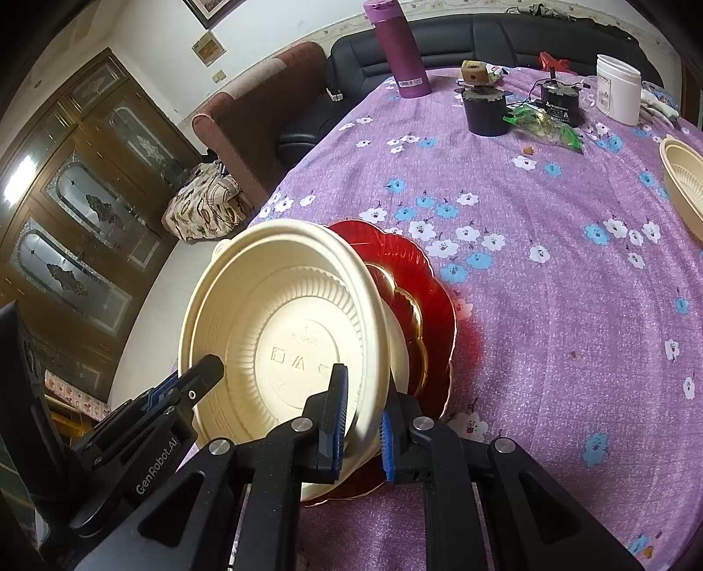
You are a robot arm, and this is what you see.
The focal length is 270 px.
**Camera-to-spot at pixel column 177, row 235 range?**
About 2146 mm.

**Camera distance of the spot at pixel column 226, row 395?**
About 159 mm.

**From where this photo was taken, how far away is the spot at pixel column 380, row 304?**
About 100 mm.

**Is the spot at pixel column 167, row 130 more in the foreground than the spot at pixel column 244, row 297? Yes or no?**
No.

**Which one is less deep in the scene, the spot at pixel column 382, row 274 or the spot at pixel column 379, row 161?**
The spot at pixel column 382, row 274.

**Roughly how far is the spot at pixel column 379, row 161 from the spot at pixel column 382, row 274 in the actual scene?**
About 199 mm.

